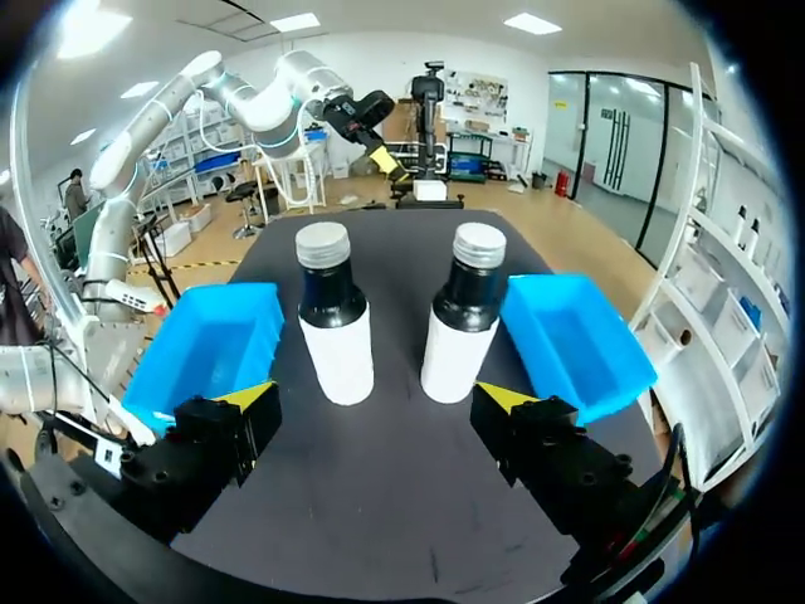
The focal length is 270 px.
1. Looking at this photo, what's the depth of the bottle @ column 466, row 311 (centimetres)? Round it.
21cm
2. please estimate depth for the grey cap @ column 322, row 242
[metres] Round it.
0.18m
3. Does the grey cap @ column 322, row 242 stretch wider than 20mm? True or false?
true
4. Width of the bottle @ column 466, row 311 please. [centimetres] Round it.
6cm
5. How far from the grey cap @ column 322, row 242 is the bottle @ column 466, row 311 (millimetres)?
124mm
